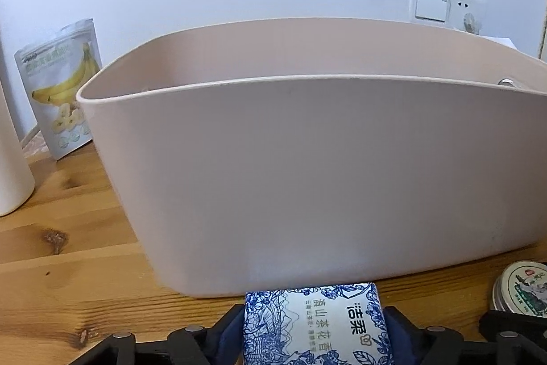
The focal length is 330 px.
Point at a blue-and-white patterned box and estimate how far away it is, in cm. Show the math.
Location: (308, 339)
Endpoints: (243, 346), (387, 334)
Size in pixels = sqrt((387 - 243)^2 + (346 - 334)^2) = 144 px
Physical size ≈ 5.7 cm
Distance = focal length * physical size / size in pixels = 330 * 5.7 / 144 = 13.1 cm
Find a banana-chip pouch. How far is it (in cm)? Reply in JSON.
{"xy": [55, 67], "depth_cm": 26.0}
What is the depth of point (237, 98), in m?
0.09
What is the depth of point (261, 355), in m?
0.12
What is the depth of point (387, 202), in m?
0.13
